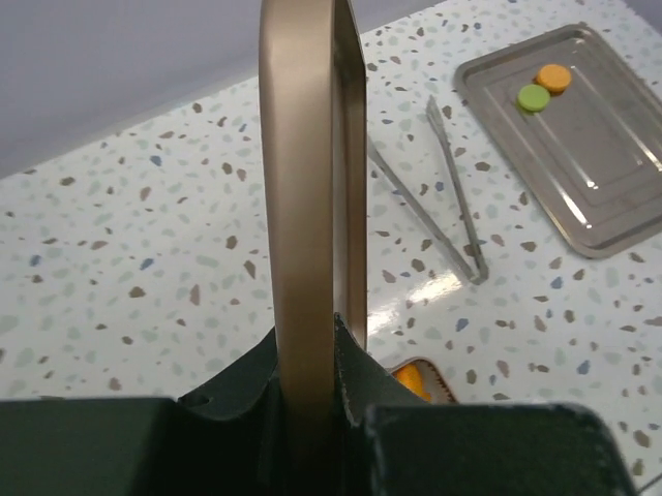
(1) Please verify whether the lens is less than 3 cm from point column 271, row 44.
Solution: no
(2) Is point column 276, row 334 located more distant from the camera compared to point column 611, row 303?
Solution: no
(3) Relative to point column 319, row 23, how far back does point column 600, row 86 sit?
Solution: about 54.8 cm
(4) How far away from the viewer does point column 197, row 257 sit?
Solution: about 51.2 cm
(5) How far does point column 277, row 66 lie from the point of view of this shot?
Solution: about 6.5 cm
